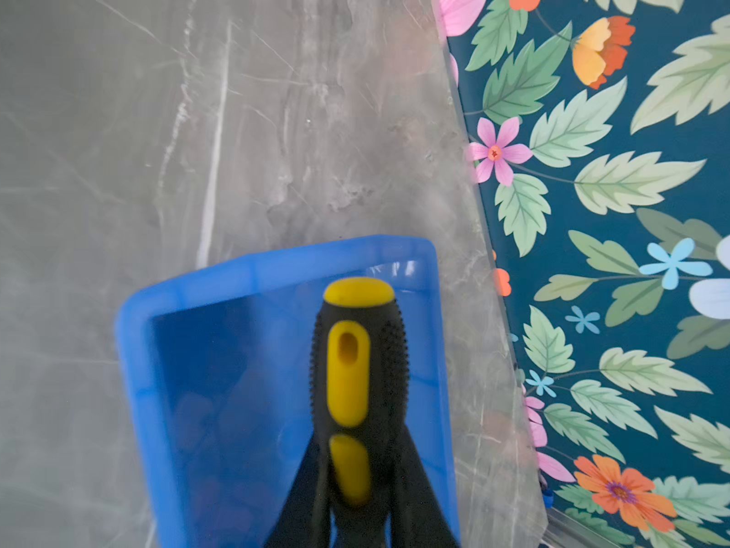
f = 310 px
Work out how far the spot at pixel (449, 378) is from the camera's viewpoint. roughly 10.9 in
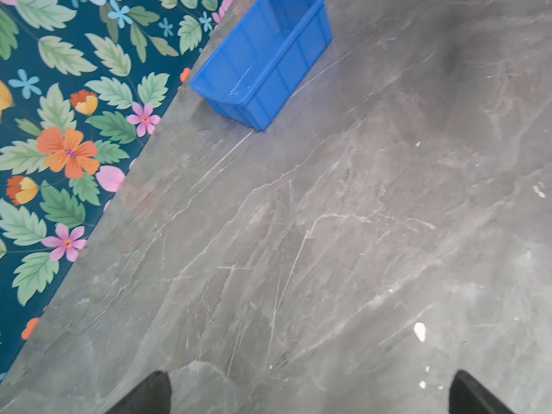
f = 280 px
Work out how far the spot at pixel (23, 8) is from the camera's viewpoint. roughly 18.0 in
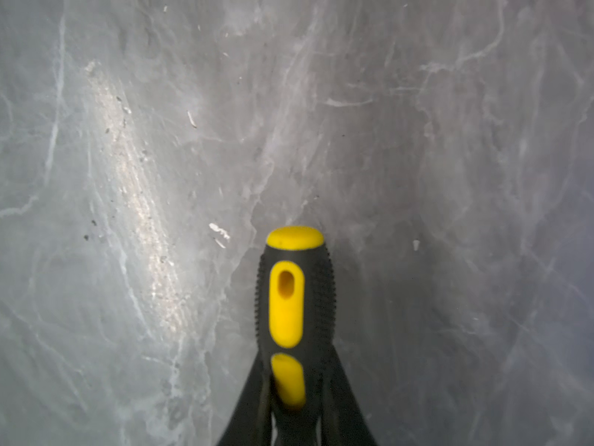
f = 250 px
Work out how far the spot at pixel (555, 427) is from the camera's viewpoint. roughly 7.2 in
